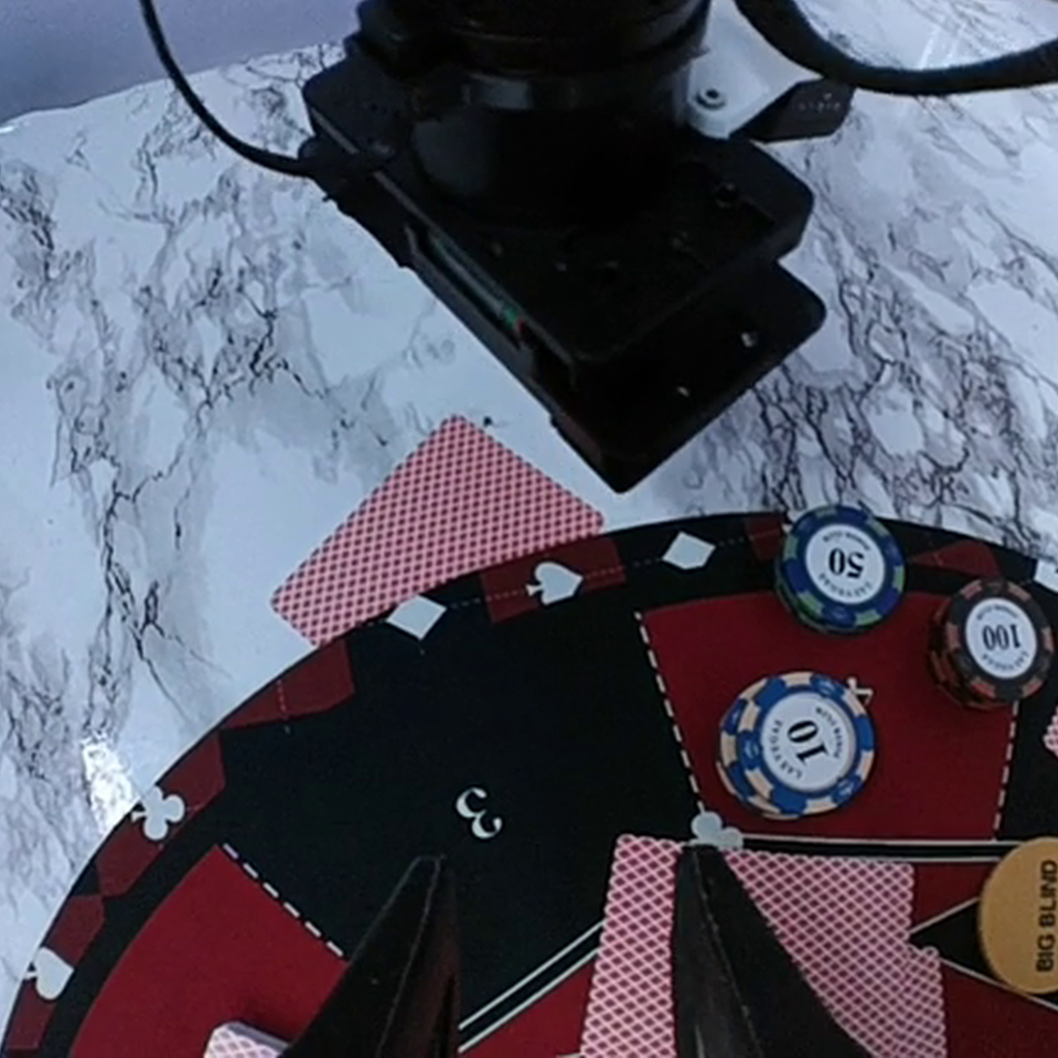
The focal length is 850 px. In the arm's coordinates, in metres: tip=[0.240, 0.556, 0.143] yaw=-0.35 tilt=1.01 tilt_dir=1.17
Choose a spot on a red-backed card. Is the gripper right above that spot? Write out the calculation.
Red-backed card: pixel (461, 510)
Spot straight below the gripper: (527, 915)
Error right in the image ≈ -0.020 m
Error up in the image ≈ 0.122 m
Image right, in the arm's axes = (cos(yaw), sin(yaw)) = (cos(-0.35), sin(-0.35)) = (0.939, -0.343)
Image up, in the arm's axes = (-sin(yaw), cos(yaw)) = (0.343, 0.939)
Move = error right × image right + error up × image up = -0.020 × (0.939, -0.343) + 0.122 × (0.343, 0.939) = (0.023, 0.121) m
New position = tip + move = (0.240, 0.556) + (0.023, 0.121) = (0.263, 0.677) m
Distance to move = √(0.023² + 0.121²) = 0.123 m
Lined up (within 0.02 m)? 0.123 ≥ 0.02, so no
